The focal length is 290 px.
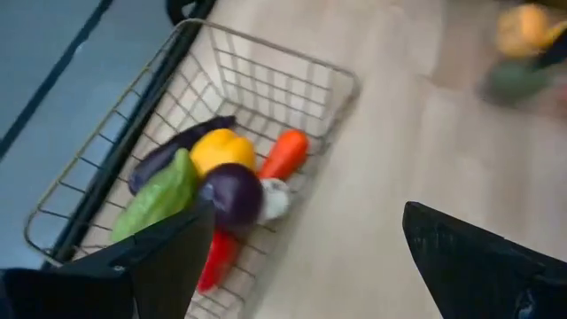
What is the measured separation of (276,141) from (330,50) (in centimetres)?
19.2

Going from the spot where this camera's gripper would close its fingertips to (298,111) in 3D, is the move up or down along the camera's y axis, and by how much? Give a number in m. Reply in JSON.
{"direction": "up", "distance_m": 0.094}

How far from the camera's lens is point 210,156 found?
32.4 cm

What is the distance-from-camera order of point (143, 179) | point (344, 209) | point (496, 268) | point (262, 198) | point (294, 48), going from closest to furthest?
point (496, 268) → point (262, 198) → point (143, 179) → point (344, 209) → point (294, 48)

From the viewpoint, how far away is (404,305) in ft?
1.064

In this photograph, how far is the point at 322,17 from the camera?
0.479m

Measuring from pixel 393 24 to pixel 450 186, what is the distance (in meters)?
0.276

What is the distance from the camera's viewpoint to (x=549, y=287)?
54mm

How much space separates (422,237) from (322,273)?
27.1 cm

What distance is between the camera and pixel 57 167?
126.9 cm

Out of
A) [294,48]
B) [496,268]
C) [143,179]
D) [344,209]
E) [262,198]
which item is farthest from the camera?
[294,48]

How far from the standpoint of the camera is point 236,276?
1.141ft

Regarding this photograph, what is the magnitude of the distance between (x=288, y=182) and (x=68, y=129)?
1408 mm

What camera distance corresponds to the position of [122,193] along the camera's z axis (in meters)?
0.391

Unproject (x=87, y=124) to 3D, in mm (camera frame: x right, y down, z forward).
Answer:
(-935, -180, 1335)

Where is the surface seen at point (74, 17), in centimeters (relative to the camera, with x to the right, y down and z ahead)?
(-116.3, -80.1, 156.1)

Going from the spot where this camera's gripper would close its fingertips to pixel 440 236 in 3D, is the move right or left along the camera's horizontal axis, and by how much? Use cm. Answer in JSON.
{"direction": "right", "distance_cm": 3.6}

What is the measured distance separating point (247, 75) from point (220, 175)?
21.0cm

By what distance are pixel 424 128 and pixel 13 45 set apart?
2.061 meters

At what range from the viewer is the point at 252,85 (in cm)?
44.1

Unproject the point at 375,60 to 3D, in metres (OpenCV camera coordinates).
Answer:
(0.138, -0.158, 0.442)

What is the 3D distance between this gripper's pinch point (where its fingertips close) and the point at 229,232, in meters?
0.195

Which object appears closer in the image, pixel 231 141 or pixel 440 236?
pixel 440 236

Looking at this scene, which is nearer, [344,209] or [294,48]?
[344,209]

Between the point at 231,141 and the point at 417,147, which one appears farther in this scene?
the point at 417,147

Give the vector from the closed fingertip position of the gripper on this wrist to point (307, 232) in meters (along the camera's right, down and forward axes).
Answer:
(0.017, 0.069, 0.250)

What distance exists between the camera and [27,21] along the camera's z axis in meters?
1.566
